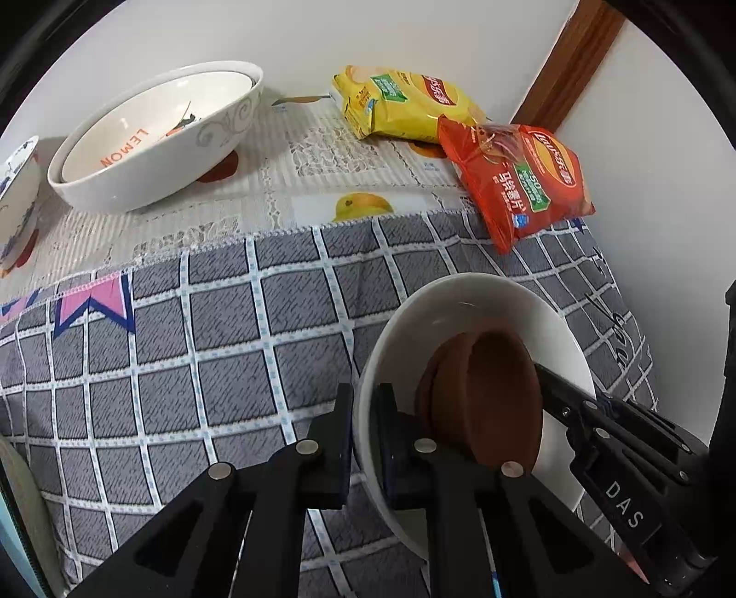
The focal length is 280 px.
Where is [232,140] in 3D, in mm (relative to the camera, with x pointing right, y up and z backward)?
(-89, 122, -149)

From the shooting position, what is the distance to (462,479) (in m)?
0.062

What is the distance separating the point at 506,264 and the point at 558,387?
113mm

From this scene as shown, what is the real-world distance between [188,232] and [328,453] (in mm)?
156

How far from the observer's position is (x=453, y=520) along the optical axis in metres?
0.049

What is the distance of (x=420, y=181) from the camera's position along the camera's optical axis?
0.219 m

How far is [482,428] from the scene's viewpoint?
0.111m

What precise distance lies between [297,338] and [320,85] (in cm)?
30.6

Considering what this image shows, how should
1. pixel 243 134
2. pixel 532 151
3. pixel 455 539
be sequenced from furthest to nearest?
pixel 532 151 → pixel 243 134 → pixel 455 539

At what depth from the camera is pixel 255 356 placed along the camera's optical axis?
13.7 centimetres

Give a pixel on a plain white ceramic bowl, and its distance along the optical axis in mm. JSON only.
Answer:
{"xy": [465, 299], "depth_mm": 119}

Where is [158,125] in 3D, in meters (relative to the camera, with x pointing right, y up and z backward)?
(-0.205, 0.195, -0.176)

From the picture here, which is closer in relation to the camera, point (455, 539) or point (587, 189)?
point (455, 539)

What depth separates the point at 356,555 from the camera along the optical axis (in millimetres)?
101

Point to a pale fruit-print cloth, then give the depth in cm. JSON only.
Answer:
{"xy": [294, 152], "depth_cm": 20.5}

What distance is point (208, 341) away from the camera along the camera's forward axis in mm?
133

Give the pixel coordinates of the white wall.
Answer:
[414, 32]

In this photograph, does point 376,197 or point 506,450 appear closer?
point 506,450

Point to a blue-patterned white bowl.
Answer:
(16,193)

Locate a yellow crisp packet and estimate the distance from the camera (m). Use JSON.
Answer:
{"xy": [405, 104], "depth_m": 0.196}

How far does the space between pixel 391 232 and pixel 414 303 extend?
9.4cm

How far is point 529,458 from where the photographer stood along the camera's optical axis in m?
0.102

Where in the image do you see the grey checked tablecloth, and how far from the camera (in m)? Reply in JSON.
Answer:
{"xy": [221, 349], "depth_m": 0.134}
